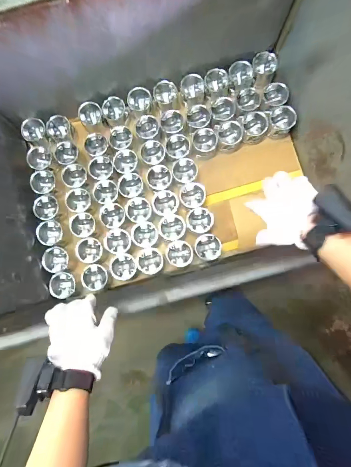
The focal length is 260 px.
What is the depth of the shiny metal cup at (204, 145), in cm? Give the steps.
Endpoints: (205, 127), (205, 158)
True span ≈ 12.2 cm
Apparent span = 158 - 127 = 31 px
Depth = focal length · true span / apparent span = 260 · 12.2 / 31 = 102.3 cm
